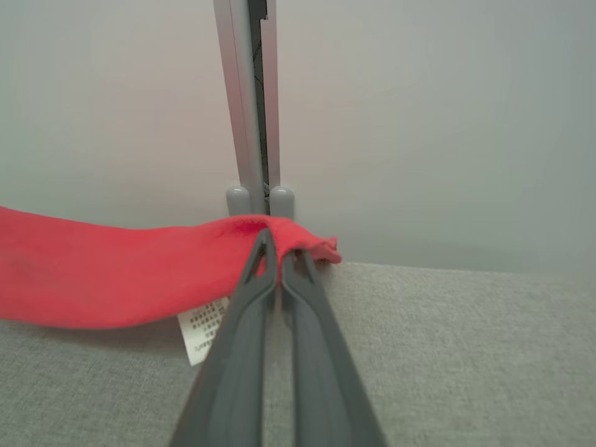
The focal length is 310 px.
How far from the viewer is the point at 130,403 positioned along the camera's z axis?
0.487 feet

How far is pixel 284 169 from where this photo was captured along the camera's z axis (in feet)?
1.490

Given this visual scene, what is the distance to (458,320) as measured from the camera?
200mm

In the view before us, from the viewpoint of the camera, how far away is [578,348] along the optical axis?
186 mm

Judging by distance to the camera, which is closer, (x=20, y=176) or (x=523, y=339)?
(x=523, y=339)

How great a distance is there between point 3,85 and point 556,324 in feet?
2.208

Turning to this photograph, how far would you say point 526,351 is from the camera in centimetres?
18.3

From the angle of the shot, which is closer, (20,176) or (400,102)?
(400,102)

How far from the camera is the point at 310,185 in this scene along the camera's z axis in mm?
469

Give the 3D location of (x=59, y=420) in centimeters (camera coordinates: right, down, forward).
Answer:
(-11.8, 9.8, 14.0)

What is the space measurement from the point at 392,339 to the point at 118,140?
453 mm

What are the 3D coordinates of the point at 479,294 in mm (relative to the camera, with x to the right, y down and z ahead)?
(129, 51, 221)

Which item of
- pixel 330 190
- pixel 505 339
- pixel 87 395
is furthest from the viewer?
pixel 330 190

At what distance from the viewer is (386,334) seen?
0.188m

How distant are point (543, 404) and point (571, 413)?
0.014 meters

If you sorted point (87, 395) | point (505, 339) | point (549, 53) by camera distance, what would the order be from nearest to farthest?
point (87, 395)
point (505, 339)
point (549, 53)

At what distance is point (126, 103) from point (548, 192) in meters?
0.591

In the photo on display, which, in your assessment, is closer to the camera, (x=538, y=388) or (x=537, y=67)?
(x=538, y=388)

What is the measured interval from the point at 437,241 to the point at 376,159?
0.188 meters

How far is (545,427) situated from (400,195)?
0.344 meters

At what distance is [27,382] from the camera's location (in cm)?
15.3

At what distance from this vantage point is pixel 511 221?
46.4cm

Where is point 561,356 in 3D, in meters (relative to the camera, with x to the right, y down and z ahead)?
(0.156, 0.078, 0.181)
